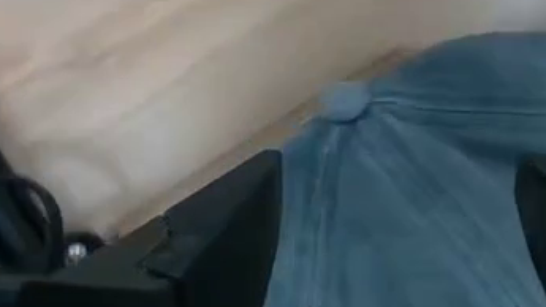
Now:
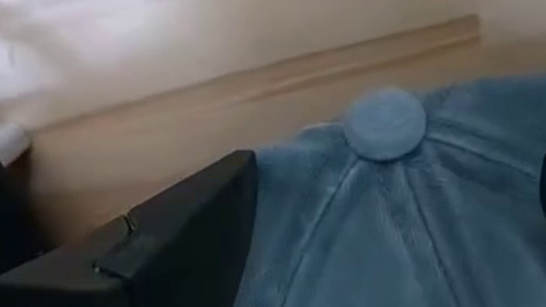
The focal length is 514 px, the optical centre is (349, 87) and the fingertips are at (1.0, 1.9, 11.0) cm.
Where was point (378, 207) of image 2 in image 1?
[357, 150]
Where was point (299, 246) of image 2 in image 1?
[316, 197]
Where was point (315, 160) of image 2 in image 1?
[311, 137]
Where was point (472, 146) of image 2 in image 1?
[402, 100]
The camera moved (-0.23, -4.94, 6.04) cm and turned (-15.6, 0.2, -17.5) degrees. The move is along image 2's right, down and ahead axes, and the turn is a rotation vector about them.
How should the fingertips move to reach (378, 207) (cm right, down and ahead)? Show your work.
In image 1: (357, 150)
Lens distortion: small
Corrected for the turn = (357, 150) rotated by (15.6, -0.2, 17.5) degrees = (357, 11)
Disparity in y = 11 - 207 = -196 px
Pixels from centre = 11 - 87 = -76 px
Depth = (focal length * move down - pixels from centre * move ahead) / disparity = (514 * (-4.94) - (-76) * 6.04) / (-196) = (-2539.16 - (-459.04)) / (-196) = -2080.12 / (-196) = 10.6 cm
Right of the camera = (x - centre x) * depth / focal length = (378 - 349) * 10.6 / 514 = 0.6 cm
Down from the camera = (y - centre y) * depth / focal length = (207 - 87) * 10.6 / 514 = 2.5 cm
From the fingertips = (right, down, depth) - fingertips = (0.6, 2.5, 10.6) - (1.0, 1.9, 11.0) = (-0.4, 0.6, -0.4) cm
Between the fingers? yes
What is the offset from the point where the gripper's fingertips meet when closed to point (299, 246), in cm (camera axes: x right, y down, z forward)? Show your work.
In image 1: (316, 197)
Lens distortion: small
Corrected for the turn = (316, 197) rotated by (15.6, -0.2, 17.5) degrees = (305, 43)
Disparity in y = 43 - 246 = -203 px
Pixels from centre = 43 - 87 = -44 px
Depth = (focal length * move down - pixels from centre * move ahead) / disparity = (514 * (-4.94) - (-44) * 6.04) / (-203) = (-2539.16 - (-265.76)) / (-203) = -2273.4 / (-203) = 11.2 cm
Right of the camera = (x - centre x) * depth / focal length = (299 - 349) * 11.2 / 514 = -1.1 cm
Down from the camera = (y - centre y) * depth / focal length = (246 - 87) * 11.2 / 514 = 3.5 cm
From the fingertips = (right, down, depth) - fingertips = (-1.1, 3.5, 11.2) - (1.0, 1.9, 11.0) = (-2.1, 1.6, 0.2) cm
Between the fingers? maybe
